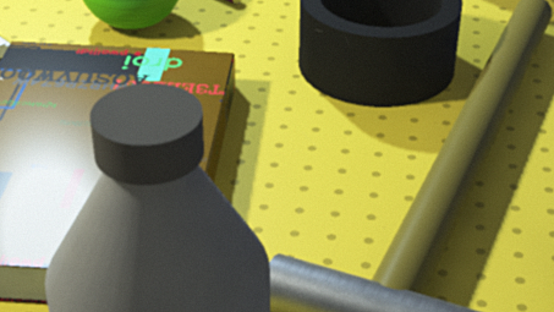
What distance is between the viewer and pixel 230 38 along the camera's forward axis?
69.2cm

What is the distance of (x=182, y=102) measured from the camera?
28.8 cm

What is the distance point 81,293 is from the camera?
294 millimetres

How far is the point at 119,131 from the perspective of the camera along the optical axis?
276 millimetres

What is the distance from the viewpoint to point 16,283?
486 millimetres

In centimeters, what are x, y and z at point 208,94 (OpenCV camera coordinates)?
(-3.8, -3.4, 59.3)

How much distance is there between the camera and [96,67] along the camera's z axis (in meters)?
0.615

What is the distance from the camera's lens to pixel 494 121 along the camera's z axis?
1.897ft

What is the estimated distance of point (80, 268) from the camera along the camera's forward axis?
29.5 cm

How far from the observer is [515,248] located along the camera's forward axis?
20.59 inches
